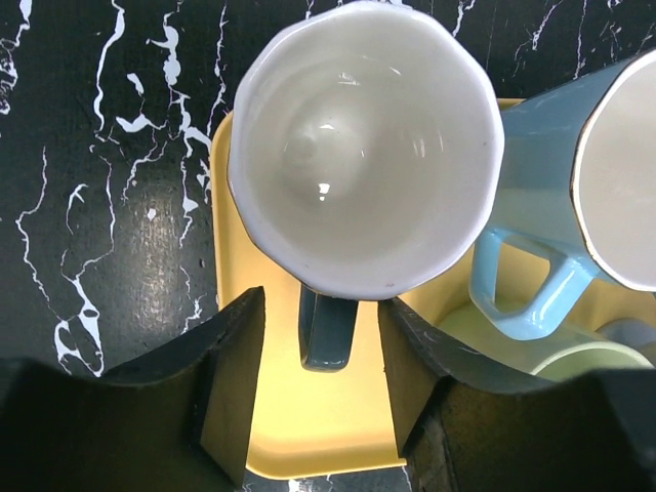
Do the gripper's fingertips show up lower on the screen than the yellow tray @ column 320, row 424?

No.

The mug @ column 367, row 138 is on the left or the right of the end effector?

To reach the mug @ column 367, row 138, the hand has to go right.

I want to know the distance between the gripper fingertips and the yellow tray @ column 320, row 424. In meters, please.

The yellow tray @ column 320, row 424 is located 0.134 meters from the end effector's fingertips.

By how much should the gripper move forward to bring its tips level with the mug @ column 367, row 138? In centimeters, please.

Depth-wise, along the approach, the mug @ column 367, row 138 lies in front of the fingers by 4.6 centimeters.

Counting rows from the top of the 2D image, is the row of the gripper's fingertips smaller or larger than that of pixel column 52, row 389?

The row number is smaller for the gripper's fingertips.

